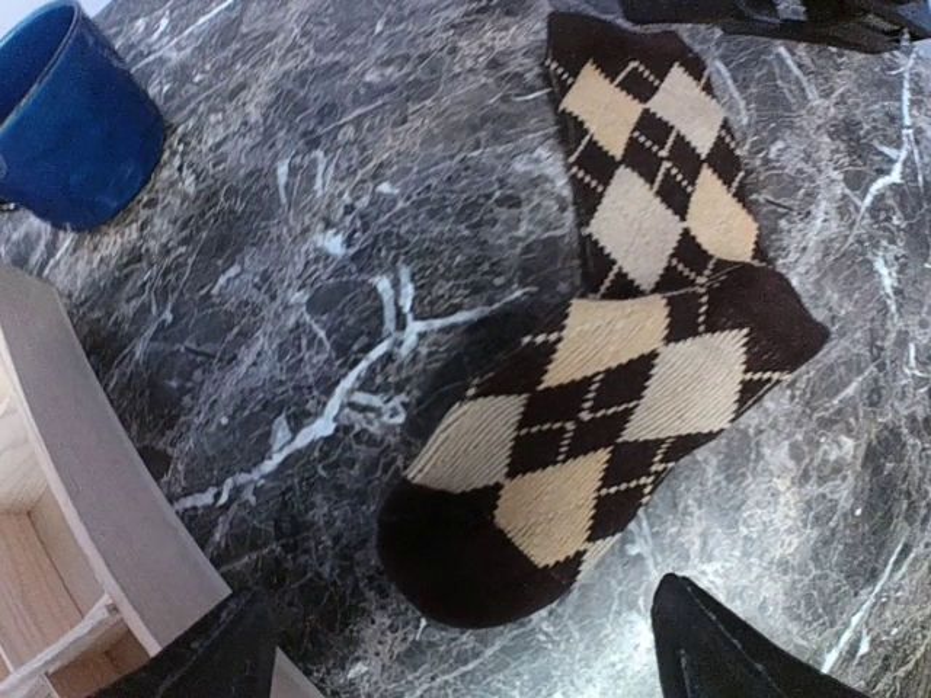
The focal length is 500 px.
Q1. Suppose the navy mug seen at [82, 131] moved straight down the image without any sideways drift. Would it end up in the right half of the frame?
A1. no

Q2. If the frame were rotated by two half-turns, where would the navy mug seen at [82, 131] sit relative to the argyle sock seen at [534, 473], right or left?
A2. left

